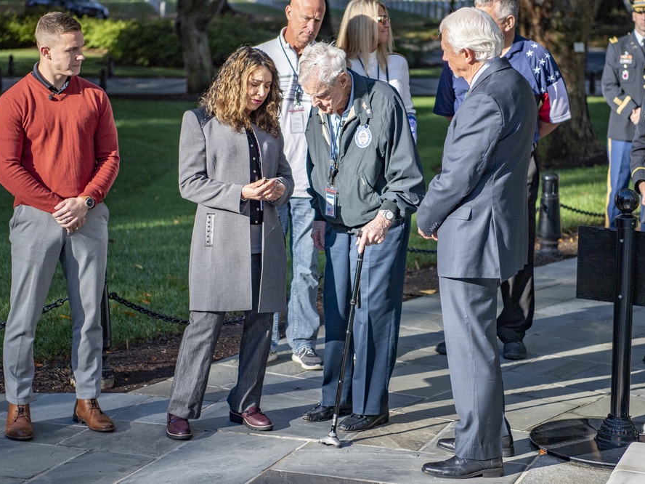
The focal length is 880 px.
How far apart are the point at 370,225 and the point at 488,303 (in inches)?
30.5

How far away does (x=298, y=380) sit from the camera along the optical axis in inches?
228

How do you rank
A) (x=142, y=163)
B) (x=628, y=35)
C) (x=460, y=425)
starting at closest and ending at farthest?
1. (x=460, y=425)
2. (x=628, y=35)
3. (x=142, y=163)

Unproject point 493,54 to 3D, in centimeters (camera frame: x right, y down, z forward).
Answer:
(79, -86, 405)

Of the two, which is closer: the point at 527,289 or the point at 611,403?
the point at 611,403

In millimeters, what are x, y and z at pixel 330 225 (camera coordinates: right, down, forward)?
(47, -92, 4920)

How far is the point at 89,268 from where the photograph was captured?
4768mm

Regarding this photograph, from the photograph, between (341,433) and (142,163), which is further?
(142,163)

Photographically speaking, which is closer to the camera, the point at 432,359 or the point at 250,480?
the point at 250,480

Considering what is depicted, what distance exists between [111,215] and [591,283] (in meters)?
9.30

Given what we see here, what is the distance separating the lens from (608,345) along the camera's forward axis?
6.60m

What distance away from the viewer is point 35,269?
464cm

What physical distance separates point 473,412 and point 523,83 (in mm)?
1546

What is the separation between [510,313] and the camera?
6278 mm

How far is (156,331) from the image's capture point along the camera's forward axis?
6.96m

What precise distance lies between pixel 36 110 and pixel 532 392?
3382 mm

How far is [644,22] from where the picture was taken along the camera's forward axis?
372 inches

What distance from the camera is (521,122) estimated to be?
4012 mm

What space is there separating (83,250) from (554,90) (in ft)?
11.0

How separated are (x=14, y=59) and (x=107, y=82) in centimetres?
333

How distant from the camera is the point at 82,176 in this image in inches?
188

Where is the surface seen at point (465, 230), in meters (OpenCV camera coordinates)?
(0.65, -0.05, 4.02)

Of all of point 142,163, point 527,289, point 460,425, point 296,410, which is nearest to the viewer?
point 460,425
